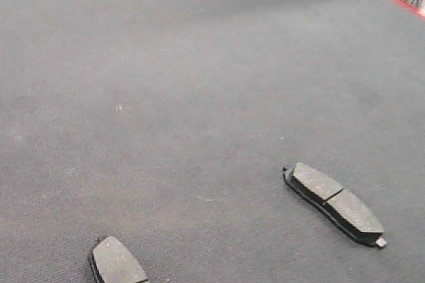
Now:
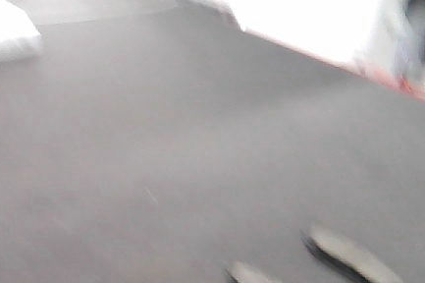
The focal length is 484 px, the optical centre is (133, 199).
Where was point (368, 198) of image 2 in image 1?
[354, 126]
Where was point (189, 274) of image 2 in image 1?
[154, 202]
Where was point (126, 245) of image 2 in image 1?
[86, 163]
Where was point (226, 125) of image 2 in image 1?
[209, 27]
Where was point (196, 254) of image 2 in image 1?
[164, 178]
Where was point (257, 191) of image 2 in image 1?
[237, 109]
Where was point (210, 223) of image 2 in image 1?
[182, 144]
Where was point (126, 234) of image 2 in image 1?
[86, 150]
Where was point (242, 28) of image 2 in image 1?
out of view
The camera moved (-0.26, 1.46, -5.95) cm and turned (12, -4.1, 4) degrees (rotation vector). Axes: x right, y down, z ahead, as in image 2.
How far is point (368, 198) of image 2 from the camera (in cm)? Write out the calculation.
In image 1: (354, 126)
Lens distortion: small
With the camera's turn undone = (354, 126) rotated by (-12, 4.1, -4) degrees = (392, 210)
Disparity in x = 392 - 368 = 24 px
Pixels from centre = 392 - 133 = 259 px
Depth = (focal length * move right - pixels from centre * move ahead) / disparity = (484 * (-0.26) - 259 * (-5.95)) / 24 = (-125.84 - (-1541.05)) / 24 = 1415.21 / 24 = 59.0 cm
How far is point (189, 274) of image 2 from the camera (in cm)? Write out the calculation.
In image 1: (154, 202)
Lens distortion: small
With the camera's turn undone = (154, 202) rotated by (-12, 4.1, -4) degrees = (194, 303)
Disparity in y = 303 - 274 = 29 px
Pixels from centre = 303 - 199 = 104 px
Depth = (focal length * move down - pixels from centre * move ahead) / disparity = (484 * 1.46 - 104 * (-5.95)) / 29 = (706.64 - (-618.8)) / 29 = 1325.44 / 29 = 45.7 cm
